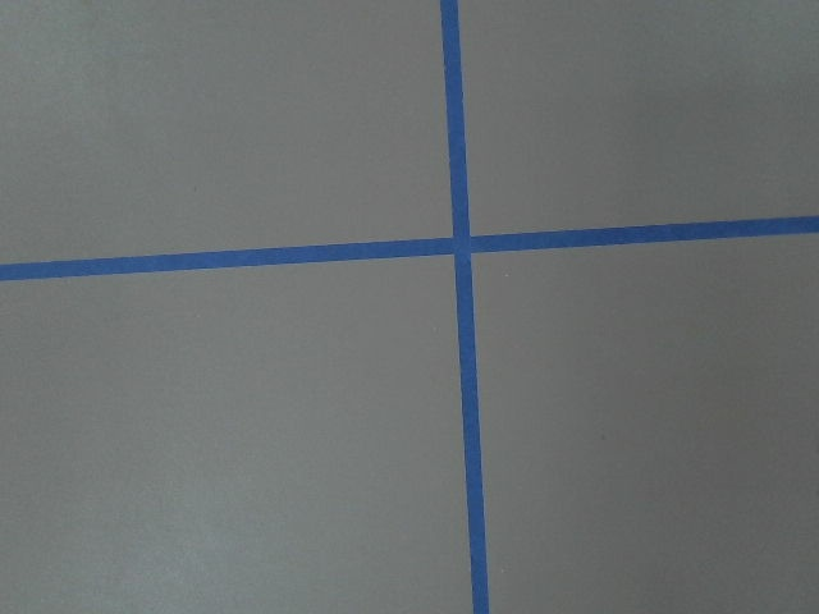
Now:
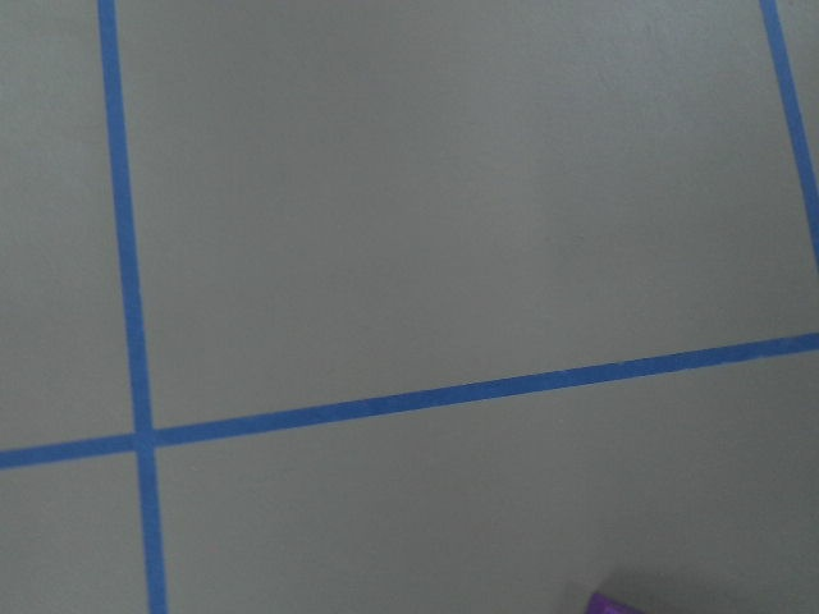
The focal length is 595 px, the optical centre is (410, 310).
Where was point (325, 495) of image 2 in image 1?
[623, 309]
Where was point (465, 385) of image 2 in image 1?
[768, 219]
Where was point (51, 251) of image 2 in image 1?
[383, 59]
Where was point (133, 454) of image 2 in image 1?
[452, 257]
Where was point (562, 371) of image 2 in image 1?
out of view
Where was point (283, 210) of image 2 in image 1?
[608, 30]
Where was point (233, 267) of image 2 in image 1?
[555, 86]
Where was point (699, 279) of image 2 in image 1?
out of view
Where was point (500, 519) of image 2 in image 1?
[785, 347]
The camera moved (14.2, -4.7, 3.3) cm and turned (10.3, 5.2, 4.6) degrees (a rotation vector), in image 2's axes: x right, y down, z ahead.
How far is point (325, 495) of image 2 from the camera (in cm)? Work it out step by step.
In image 1: (623, 309)
Lens distortion: small
Without the rotation = (623, 309) rotated by (-10.3, -5.2, -4.6) degrees = (570, 401)
Shift in x = 570 − 325 = 245 px
Pixels from centre = 570 − 410 = 160 px
Depth = (focal length × move right − pixels from centre × move ahead) / shift = (595 × 14.2 − 160 × 3.3) / 245 = (8449 − 528) / 245 = 7921 / 245 = 32.3 cm
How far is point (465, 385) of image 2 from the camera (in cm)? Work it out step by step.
In image 1: (768, 219)
Lens distortion: small
Without the rotation = (768, 219) rotated by (-10.3, -5.2, -4.6) degrees = (690, 304)
Shift in x = 690 − 465 = 225 px
Pixels from centre = 690 − 410 = 280 px
Depth = (focal length × move right − pixels from centre × move ahead) / shift = (595 × 14.2 − 280 × 3.3) / 225 = (8449 − 924) / 225 = 7525 / 225 = 33.4 cm
